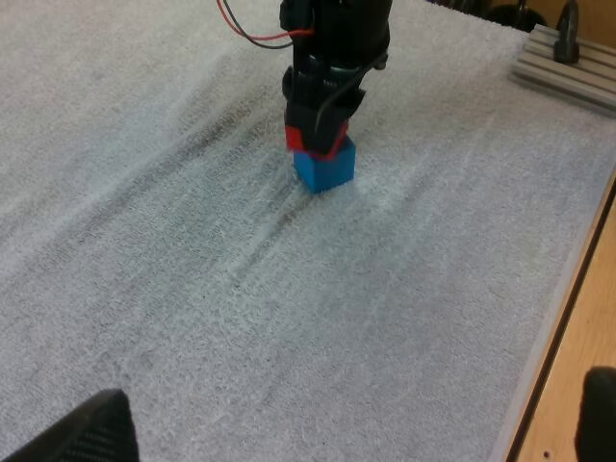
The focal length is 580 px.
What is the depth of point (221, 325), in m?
0.38
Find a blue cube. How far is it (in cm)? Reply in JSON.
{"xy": [321, 175], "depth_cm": 44.5}
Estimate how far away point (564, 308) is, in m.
0.40
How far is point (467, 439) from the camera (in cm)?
34.2
